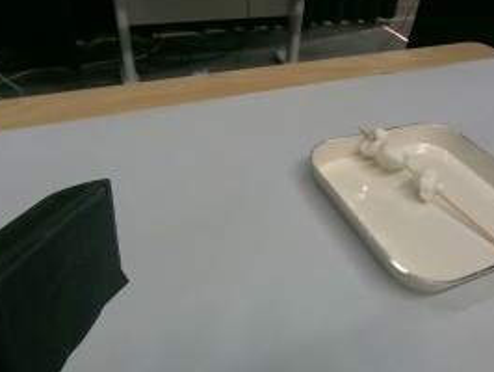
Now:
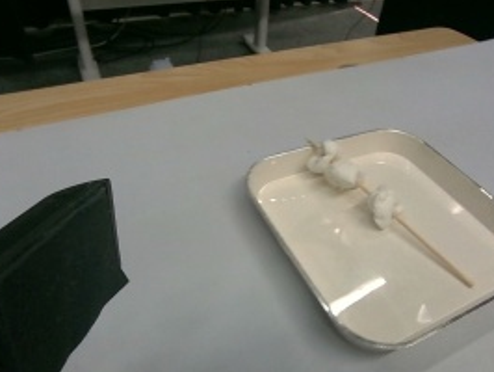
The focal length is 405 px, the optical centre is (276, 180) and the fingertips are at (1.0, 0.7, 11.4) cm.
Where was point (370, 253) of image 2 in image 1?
[417, 222]
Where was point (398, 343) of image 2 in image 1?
[447, 281]
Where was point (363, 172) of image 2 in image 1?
[408, 155]
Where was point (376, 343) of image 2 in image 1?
[429, 279]
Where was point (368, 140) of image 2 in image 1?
[411, 132]
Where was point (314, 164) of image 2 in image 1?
[367, 148]
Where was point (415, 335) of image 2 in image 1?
[460, 279]
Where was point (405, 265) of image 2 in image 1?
[448, 230]
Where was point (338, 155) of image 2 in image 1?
[387, 141]
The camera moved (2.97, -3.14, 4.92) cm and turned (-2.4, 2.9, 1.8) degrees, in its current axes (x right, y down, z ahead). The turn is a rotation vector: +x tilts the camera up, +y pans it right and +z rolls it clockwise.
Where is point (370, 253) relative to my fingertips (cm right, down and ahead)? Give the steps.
Same point in image 1: (417, 222)
Lens distortion: small
Corrected for the turn = (417, 222) rotated by (2.4, -2.9, -1.8) degrees = (395, 200)
Parallax in y = 200 − 253 = -53 px
Pixels from centre = 200 − 180 = 20 px
Depth = (focal length × move down − pixels from centre × move ahead) ÷ parallax = (405 × (-3.14) − 20 × 4.92) ÷ (-53) = (-1271.7 − 98.4) ÷ (-53) = -1370.1 ÷ (-53) = 25.9 cm
Right of the camera = (x − centre x) × depth ÷ focal length = (370 − 276) × 25.9 ÷ 405 = 6.0 cm
Down from the camera = (y − centre y) × depth ÷ focal length = (253 − 180) × 25.9 ÷ 405 = 4.7 cm
From the fingertips = (right, down, depth) − fingertips = (6.0, 4.7, 25.9) − (1.0, 0.7, 11.4) = (5.0, 4.0, 14.5) cm
Would closing now pinch that exact spot? no
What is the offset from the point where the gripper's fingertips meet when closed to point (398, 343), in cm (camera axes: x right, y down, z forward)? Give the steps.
Same point in image 1: (447, 281)
Lens distortion: small
Corrected for the turn = (447, 281) rotated by (2.4, -2.9, -1.8) degrees = (425, 256)
Parallax in y = 256 − 343 = -87 px
Pixels from centre = 256 − 180 = 76 px
Depth = (focal length × move down − pixels from centre × move ahead) ÷ parallax = (405 × (-3.14) − 76 × 4.92) ÷ (-87) = (-1271.7 − 373.92) ÷ (-87) = -1645.62 ÷ (-87) = 18.9 cm
Right of the camera = (x − centre x) × depth ÷ focal length = (398 − 276) × 18.9 ÷ 405 = 5.7 cm
Down from the camera = (y − centre y) × depth ÷ focal length = (343 − 180) × 18.9 ÷ 405 = 7.6 cm
From the fingertips = (right, down, depth) − fingertips = (5.7, 7.6, 18.9) − (1.0, 0.7, 11.4) = (4.7, 6.9, 7.5) cm
Would closing now pinch that exact spot? no
